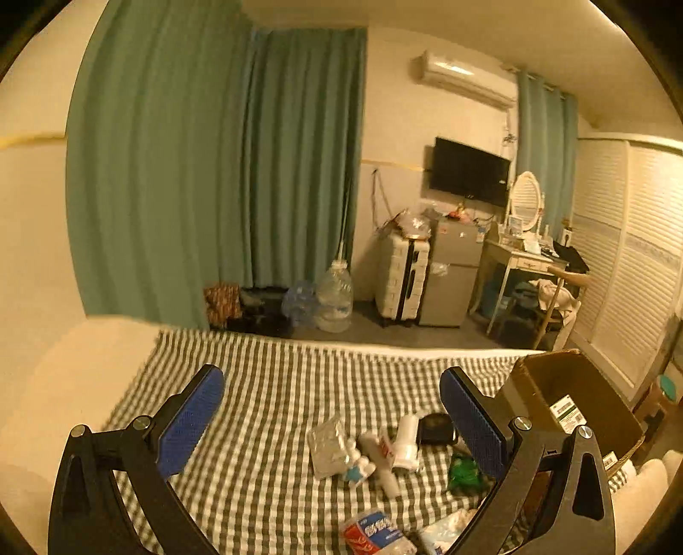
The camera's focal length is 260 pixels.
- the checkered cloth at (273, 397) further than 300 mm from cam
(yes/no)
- yes
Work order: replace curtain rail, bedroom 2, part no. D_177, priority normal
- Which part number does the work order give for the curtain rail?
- D_177
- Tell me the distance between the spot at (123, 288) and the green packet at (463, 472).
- Around 1093 mm.
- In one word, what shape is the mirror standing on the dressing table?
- Oval
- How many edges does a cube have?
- Twelve edges
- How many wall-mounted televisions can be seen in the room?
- Just one
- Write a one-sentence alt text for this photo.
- A gripper reaches over a bed with a checkered cover, small items and an open cardboard box, in a room with green curtains.
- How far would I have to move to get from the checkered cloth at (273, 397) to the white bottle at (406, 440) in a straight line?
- It comes to 239 mm.
